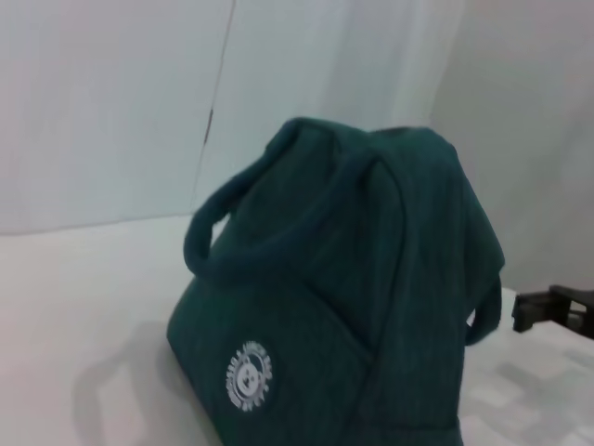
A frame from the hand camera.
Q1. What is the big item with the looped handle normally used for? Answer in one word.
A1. Carrying

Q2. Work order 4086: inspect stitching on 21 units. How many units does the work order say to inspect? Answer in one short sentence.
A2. The work order says to inspect 21 units.

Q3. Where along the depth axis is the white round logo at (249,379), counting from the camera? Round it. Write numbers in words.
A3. thirty-one centimetres

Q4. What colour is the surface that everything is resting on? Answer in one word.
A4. White

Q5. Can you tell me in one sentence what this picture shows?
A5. A dark teal fabric bag with a handle and a round white logo sits on a white surface in front of pale panels, with part of a dark object at the right edge.

